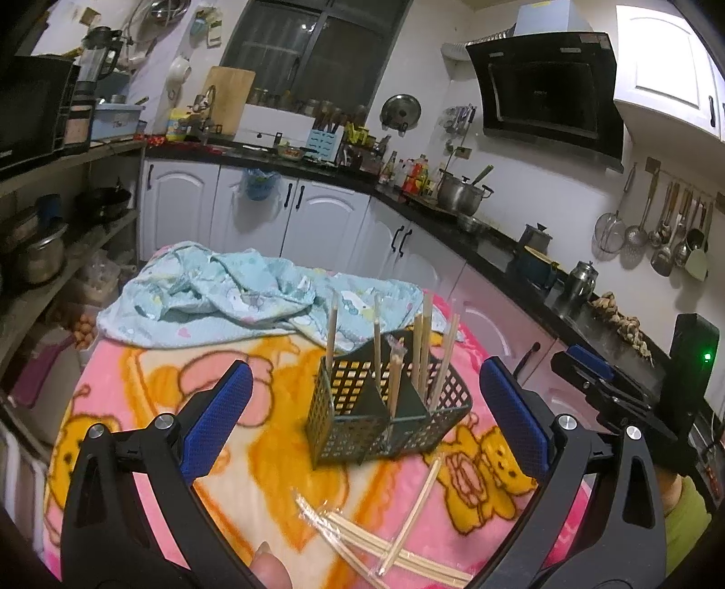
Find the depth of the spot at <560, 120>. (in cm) 83.5 cm
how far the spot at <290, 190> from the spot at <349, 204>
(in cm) 33.0 cm
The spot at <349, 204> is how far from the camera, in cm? 147.3 cm
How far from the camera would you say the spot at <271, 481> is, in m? 0.243 m
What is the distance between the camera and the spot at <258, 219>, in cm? 135.2 cm
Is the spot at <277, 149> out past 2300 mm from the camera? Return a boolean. False
